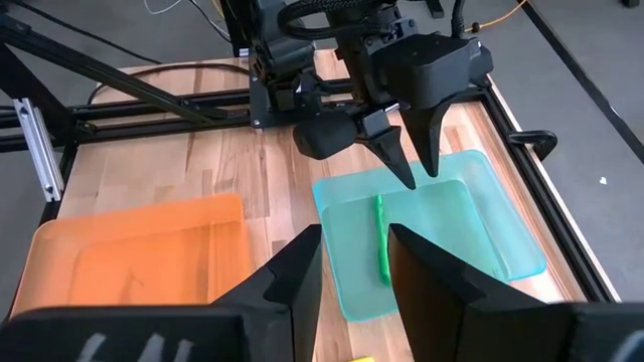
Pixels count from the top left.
Q1. how far between point (580, 32) and point (286, 273)
A: 130 cm B: 622 cm C: 284 cm
A1. C

Q2. What's the z-distance of point (547, 189) from the camera?
A: 104 cm B: 50 cm
A2. B

Q3. When you look at this photo, can you tell me which of the two, point (288, 173) or point (500, 26), is positioned farther away from the camera that took it?
A: point (500, 26) B: point (288, 173)
A3. A

